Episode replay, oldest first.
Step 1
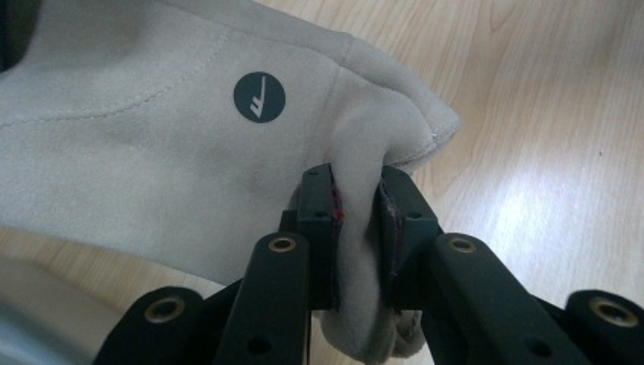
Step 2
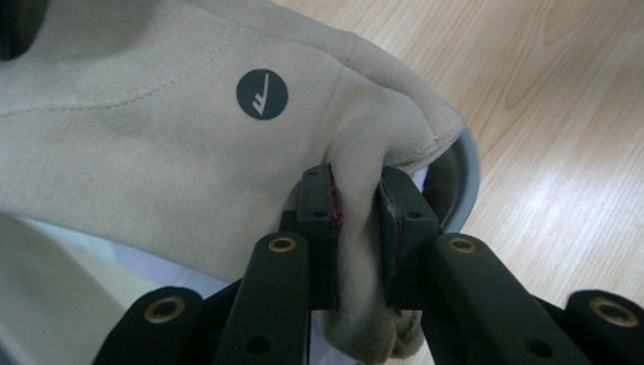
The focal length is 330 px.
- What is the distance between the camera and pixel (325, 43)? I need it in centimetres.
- Approximately 13.7 cm.
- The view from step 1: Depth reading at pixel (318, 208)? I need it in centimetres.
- It's about 8.2 cm away.
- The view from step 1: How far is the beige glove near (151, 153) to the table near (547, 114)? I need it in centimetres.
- Looks like 22.4 cm.
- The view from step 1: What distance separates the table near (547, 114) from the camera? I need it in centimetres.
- The table near (547, 114) sits about 20.3 cm away.
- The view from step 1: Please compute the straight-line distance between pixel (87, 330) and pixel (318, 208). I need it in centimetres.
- Just about 15.4 cm.
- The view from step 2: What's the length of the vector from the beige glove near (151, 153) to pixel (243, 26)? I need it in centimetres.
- Around 7.0 cm, point to point.
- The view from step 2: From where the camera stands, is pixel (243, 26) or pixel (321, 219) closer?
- Pixel (321, 219), I think.
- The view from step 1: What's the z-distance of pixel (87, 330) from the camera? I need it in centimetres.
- It's 16.1 cm away.
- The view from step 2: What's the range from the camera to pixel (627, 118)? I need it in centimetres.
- It's 20.7 cm away.
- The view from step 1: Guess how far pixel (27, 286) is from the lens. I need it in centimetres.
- That's 18.2 cm.
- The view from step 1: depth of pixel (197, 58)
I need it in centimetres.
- About 15.0 cm from the camera.
